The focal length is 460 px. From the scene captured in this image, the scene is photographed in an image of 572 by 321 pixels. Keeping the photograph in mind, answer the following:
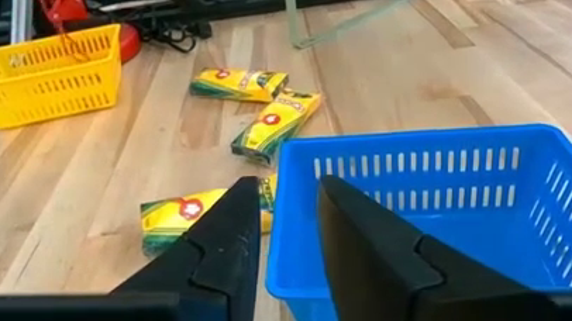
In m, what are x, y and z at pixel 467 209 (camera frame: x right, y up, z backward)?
(0.109, -0.029, -0.286)

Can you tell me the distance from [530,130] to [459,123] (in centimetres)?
11.5

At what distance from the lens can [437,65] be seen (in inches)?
17.98

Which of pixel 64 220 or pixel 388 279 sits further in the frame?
pixel 64 220

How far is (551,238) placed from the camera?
249mm

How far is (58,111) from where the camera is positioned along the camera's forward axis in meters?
0.451

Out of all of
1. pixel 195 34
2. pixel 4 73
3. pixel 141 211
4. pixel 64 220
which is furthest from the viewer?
pixel 195 34

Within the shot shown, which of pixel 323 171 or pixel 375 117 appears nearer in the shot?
pixel 323 171

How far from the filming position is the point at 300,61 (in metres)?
0.505

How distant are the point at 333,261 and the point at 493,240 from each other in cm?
20.8

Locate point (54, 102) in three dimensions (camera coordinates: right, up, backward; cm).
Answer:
(-23.5, 5.9, -44.3)

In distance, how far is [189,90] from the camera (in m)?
0.480

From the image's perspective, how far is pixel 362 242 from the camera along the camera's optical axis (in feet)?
0.257

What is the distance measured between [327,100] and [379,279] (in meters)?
0.362

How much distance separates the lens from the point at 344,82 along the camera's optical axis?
45.3cm

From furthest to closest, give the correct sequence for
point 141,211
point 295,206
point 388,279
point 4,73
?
1. point 4,73
2. point 141,211
3. point 295,206
4. point 388,279

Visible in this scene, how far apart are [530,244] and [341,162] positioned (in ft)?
0.367

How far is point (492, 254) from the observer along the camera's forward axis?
0.265 m

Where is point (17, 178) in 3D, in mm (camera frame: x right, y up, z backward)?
(-233, -16, -383)

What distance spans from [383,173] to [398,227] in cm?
20.4

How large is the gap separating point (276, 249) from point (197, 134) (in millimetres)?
220

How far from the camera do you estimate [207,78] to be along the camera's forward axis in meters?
0.456

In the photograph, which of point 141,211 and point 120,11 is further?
point 120,11
